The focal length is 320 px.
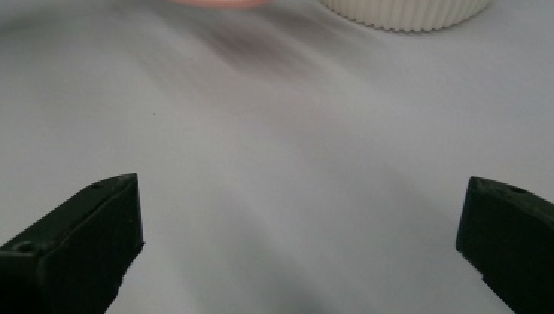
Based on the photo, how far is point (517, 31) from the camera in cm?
22.8

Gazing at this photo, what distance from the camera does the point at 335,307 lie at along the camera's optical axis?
0.138m

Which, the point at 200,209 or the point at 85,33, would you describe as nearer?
the point at 200,209

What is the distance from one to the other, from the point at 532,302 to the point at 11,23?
442 mm

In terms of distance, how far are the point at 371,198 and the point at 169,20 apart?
23.8cm

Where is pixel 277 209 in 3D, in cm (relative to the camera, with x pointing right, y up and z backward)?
(0.0, -2.7, -16.8)

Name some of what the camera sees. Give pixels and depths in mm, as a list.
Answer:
- basket (405, 2): 218 mm

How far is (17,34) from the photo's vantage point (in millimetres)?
304

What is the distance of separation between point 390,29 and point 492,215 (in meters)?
0.198

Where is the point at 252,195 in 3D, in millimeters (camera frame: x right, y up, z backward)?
(-13, -21, -174)

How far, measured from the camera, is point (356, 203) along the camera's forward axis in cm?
16.5

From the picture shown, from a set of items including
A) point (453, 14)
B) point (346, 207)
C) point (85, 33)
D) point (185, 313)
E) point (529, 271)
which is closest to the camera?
point (529, 271)

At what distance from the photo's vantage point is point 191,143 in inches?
7.89

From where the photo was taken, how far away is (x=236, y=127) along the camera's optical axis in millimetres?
204

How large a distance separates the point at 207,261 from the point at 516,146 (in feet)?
0.561

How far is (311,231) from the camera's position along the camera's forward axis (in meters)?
0.159

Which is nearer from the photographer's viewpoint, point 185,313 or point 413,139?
point 185,313

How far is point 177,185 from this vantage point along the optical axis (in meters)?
0.183
